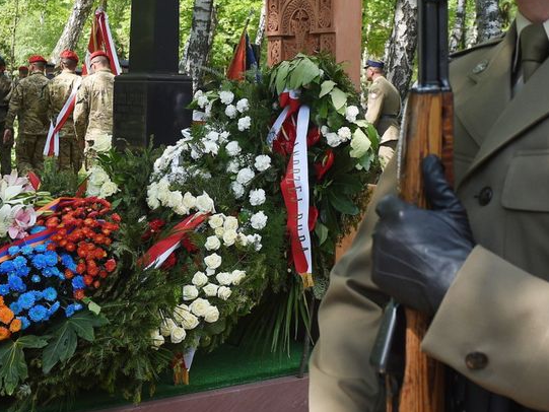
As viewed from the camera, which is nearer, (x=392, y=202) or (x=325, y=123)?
(x=392, y=202)

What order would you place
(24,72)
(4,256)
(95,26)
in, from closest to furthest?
1. (4,256)
2. (95,26)
3. (24,72)

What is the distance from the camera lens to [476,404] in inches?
57.9

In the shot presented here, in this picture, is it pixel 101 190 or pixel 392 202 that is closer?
pixel 392 202

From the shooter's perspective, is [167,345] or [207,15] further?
[207,15]

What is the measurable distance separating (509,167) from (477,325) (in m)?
0.31

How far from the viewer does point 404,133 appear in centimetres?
156

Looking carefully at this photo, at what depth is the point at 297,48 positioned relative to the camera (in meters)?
9.46

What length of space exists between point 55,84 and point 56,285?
9.17m

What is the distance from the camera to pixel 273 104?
5.20 m

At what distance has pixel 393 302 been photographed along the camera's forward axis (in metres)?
1.52

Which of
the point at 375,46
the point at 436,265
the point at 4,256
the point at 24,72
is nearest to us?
the point at 436,265

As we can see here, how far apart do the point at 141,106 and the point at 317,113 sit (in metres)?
2.94

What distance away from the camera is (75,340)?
3861 millimetres

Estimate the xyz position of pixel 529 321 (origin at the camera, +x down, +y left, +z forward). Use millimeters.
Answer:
(166, -370, 1323)

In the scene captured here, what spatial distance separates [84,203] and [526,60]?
3.11 meters

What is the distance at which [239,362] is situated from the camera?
4.93m

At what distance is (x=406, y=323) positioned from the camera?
150 centimetres

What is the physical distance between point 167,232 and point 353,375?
115 inches

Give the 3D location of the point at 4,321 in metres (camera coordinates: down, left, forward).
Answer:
(0.50, 1.18, 3.82)

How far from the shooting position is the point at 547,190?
1454 millimetres

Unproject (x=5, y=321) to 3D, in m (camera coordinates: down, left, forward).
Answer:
(0.50, 1.18, 3.81)

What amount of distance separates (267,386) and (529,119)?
3370 millimetres
